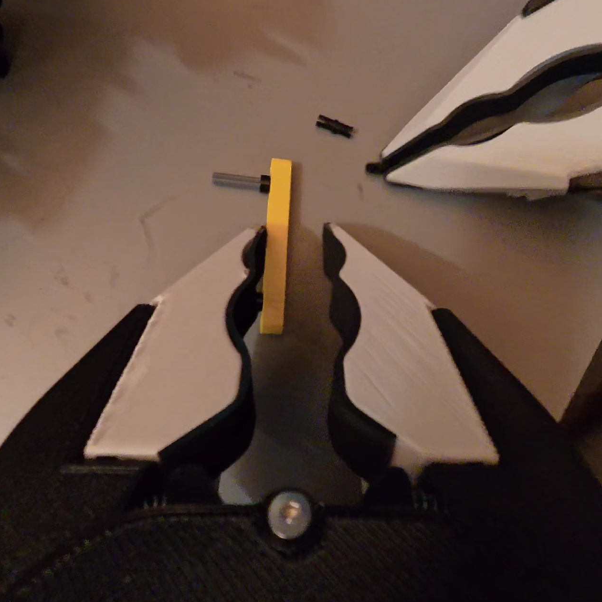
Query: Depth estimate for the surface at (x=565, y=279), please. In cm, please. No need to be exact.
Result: about 18 cm
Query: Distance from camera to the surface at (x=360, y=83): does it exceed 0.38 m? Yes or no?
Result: no
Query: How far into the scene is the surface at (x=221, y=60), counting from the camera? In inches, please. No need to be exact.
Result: about 6 in
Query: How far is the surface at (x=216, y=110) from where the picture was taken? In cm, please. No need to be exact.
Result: about 16 cm
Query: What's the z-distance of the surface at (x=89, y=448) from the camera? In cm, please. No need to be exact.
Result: about 7 cm
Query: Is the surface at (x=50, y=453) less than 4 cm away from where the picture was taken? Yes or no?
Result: no
